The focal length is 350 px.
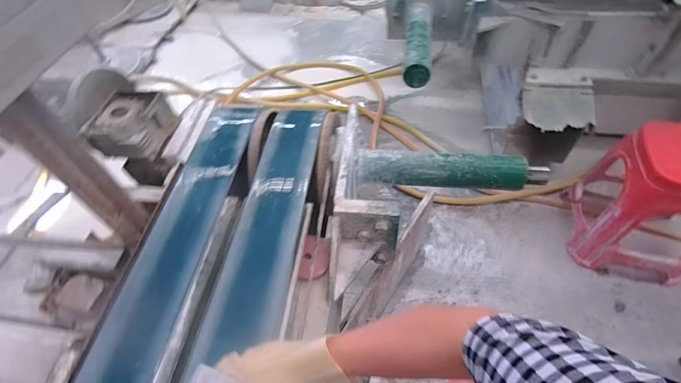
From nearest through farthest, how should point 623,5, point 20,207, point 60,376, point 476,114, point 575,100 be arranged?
point 60,376 < point 623,5 < point 575,100 < point 20,207 < point 476,114

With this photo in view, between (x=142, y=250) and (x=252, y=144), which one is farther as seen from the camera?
(x=252, y=144)

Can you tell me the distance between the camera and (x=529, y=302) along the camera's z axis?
129.8cm

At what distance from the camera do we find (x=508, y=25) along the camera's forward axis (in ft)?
4.229

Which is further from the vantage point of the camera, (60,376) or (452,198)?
(452,198)

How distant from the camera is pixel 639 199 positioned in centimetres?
110.6

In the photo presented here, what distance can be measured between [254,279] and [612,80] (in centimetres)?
161.9

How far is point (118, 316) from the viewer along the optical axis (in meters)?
0.567

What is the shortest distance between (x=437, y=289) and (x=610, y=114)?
3.693 ft

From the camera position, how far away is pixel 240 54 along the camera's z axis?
2534 mm

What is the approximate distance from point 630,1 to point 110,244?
5.726 ft

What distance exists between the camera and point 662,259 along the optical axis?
120.9 cm

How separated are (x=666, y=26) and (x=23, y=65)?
1.694 metres

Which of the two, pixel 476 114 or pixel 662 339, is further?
pixel 476 114

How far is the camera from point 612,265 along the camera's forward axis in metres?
1.296

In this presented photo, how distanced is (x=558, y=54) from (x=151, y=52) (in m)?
2.503

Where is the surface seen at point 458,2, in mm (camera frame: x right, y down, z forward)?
(438, -702, 1268)

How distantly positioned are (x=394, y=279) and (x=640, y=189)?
84.1 centimetres

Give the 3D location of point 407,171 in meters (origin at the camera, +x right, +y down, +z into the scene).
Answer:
(0.167, -0.049, 0.851)

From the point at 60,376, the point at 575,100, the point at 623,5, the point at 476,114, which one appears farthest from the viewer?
the point at 476,114

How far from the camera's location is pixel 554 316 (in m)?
1.255

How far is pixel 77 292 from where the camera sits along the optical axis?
0.813 meters

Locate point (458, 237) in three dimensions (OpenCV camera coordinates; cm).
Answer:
(50.3, 19.4, 147.2)
